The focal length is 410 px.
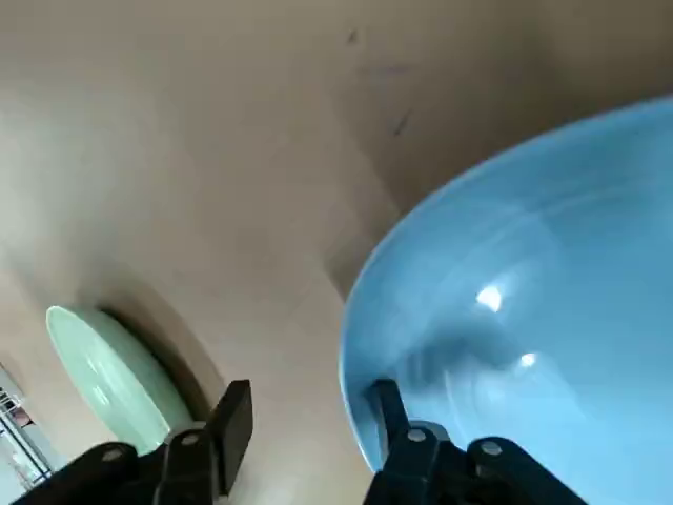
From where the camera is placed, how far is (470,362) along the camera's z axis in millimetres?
131

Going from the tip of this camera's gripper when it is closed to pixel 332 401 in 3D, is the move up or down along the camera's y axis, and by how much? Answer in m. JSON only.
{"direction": "down", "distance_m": 0.020}

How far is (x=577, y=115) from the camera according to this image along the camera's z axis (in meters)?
0.093

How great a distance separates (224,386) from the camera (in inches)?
10.89

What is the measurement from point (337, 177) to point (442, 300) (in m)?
0.055

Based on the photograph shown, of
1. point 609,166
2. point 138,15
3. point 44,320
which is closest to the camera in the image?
point 609,166

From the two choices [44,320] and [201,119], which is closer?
[201,119]

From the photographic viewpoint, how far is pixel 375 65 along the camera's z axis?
11.6 centimetres

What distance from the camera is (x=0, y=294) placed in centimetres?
61.1

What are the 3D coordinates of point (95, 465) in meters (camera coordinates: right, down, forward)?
(-0.057, 0.050, 0.095)

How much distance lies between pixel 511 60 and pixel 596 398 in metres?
0.094

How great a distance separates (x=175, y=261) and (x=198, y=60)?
0.122m

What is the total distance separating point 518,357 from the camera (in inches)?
4.81

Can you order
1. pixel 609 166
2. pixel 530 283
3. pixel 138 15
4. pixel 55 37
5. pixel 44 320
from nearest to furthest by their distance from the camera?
pixel 609 166
pixel 530 283
pixel 138 15
pixel 55 37
pixel 44 320

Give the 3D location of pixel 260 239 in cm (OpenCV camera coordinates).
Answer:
(-3.5, -0.7, 18.2)

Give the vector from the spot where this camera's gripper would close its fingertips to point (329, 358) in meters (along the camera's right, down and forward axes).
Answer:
(0.005, -0.006, 0.035)

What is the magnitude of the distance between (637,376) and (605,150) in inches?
2.45

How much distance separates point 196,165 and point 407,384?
0.432 ft

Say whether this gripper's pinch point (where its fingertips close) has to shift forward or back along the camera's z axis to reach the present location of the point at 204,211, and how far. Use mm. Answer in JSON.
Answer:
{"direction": "forward", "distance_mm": 43}

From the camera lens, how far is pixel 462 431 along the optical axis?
14.2 cm

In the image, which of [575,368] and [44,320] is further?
[44,320]

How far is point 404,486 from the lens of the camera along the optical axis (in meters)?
0.081

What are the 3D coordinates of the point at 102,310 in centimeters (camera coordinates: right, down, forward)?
(-21.0, 5.0, 36.1)

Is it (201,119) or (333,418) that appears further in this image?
(333,418)

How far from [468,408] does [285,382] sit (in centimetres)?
11.6

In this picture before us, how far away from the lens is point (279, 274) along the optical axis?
0.185 metres

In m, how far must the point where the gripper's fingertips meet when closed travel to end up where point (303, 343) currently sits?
0.045
